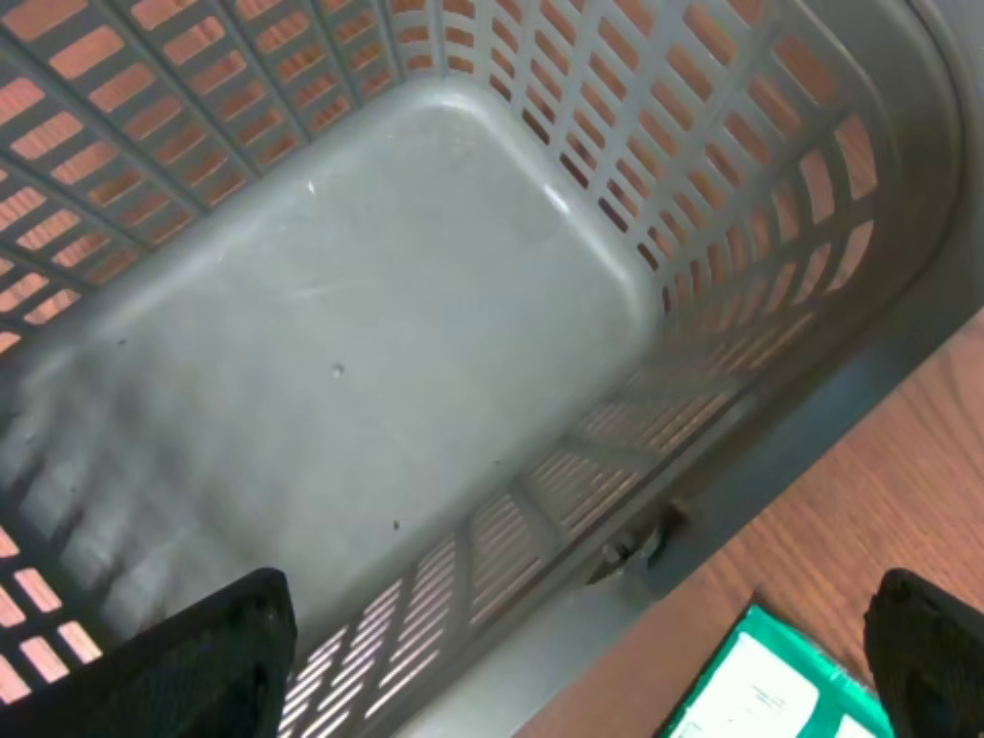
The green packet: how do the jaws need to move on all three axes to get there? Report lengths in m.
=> Shift 0.119 m right, 0.284 m down and 0.208 m forward.
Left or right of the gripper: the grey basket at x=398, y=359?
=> Left for the grey basket.
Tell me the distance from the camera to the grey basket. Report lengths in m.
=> It's roughly 0.409 m from the lens.
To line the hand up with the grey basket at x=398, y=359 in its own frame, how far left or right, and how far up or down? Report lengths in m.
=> The sideways and vertical offset from the gripper's axis to the grey basket at x=398, y=359 is 0.110 m left and 0.102 m down.
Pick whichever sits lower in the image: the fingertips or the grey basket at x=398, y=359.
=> In the image, the fingertips appear lower than the grey basket at x=398, y=359.
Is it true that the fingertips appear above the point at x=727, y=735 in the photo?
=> Yes.
